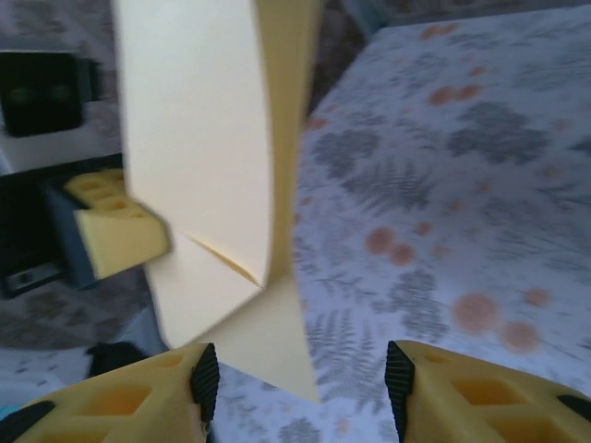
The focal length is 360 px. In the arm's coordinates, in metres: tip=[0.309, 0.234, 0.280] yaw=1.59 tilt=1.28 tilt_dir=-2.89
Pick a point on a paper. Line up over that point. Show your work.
Paper: at (214, 80)
Going straight down, the gripper lands: below the image
Offset right in the image ~ 0.005 m
Offset up in the image ~ 0.071 m
Image right, in the arm's axes = (cos(yaw), sin(yaw)) = (cos(1.59), sin(1.59)) = (-0.019, 1.000)
Image up, in the arm's axes = (-sin(yaw), cos(yaw)) = (-1.000, -0.019)
Move = offset right * image right + offset up * image up = 0.005 * (-0.019, 1.000) + 0.071 * (-1.000, -0.019) = (-0.071, 0.004) m
Target = tip + move = (0.309, 0.234) + (-0.071, 0.004) = (0.238, 0.238) m
Length of the move = sqrt((-0.071)**2 + 0.004**2) = 0.071 m
Lined up to begin with (within 0.02 m)? 0.071 >= 0.02, so no
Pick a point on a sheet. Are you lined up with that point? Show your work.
Sheet: at (441, 233)
Going straight down, the gripper lands: below the image
Offset right in the image ~ -0.001 m
Offset up in the image ~ 0.227 m
Image right, in the arm's axes = (cos(yaw), sin(yaw)) = (cos(1.59), sin(1.59)) = (-0.019, 1.000)
Image up, in the arm's axes = (-sin(yaw), cos(yaw)) = (-1.000, -0.019)
Move = offset right * image right + offset up * image up = -0.001 * (-0.019, 1.000) + 0.227 * (-1.000, -0.019) = (-0.227, -0.005) m
Target = tip + move = (0.309, 0.234) + (-0.227, -0.005) = (0.082, 0.229) m
Length of the move = sqrt((-0.227)**2 + (-0.005)**2) = 0.227 m
Lined up (within 0.02 m)? 0.227 >= 0.02, so no
